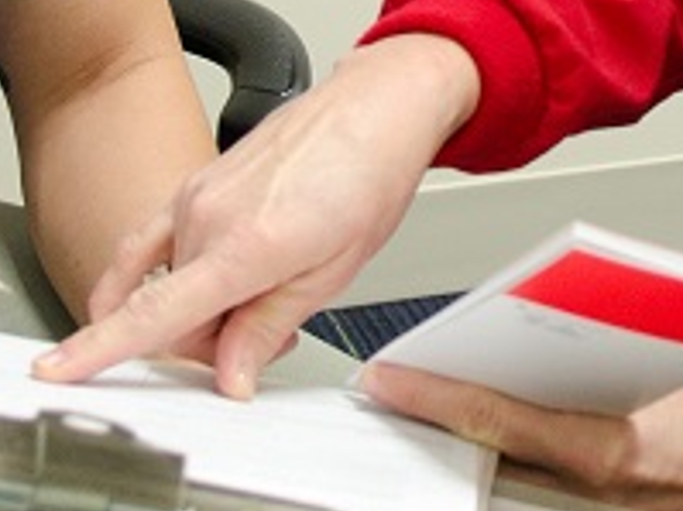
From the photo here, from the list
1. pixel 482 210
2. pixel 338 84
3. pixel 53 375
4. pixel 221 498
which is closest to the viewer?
pixel 221 498

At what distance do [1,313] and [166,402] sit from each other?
278mm

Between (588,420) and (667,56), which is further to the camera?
(667,56)

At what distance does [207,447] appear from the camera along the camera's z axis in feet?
2.28

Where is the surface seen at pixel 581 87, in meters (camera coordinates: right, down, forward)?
(0.11, -0.08, 1.02)

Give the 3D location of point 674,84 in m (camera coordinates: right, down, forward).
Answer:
(0.17, -0.09, 1.12)

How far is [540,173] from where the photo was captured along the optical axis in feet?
8.15

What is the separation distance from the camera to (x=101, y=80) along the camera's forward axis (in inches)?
45.4

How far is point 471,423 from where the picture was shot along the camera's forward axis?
0.76 metres

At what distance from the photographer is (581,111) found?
40.7 inches

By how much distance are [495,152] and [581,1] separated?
85 mm

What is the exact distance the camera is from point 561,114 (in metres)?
1.03

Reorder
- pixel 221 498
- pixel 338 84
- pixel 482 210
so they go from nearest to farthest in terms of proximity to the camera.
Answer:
pixel 221 498 → pixel 338 84 → pixel 482 210

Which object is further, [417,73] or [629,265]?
[417,73]

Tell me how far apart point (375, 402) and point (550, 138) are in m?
0.29

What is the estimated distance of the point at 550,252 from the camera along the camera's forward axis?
2.11ft

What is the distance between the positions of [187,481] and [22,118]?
0.59 metres

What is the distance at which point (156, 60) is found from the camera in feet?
3.78

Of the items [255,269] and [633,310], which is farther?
[255,269]

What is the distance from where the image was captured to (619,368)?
740mm

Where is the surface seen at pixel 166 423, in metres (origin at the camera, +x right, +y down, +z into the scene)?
(-0.06, 0.06, 0.73)

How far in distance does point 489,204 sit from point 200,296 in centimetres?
170

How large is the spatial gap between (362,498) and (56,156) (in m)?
0.50
